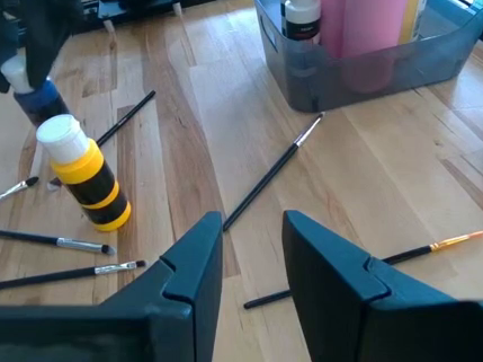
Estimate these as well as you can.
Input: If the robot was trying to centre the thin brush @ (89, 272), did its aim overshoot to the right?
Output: yes
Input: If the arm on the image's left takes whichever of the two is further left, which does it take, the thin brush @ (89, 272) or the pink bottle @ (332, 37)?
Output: the thin brush
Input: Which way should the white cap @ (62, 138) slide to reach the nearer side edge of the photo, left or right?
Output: left
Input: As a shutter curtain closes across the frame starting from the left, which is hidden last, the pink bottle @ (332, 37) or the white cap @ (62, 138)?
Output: the pink bottle
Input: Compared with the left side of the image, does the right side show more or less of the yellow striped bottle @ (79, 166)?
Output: less
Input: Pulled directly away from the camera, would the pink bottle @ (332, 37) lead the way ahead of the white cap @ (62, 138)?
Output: yes
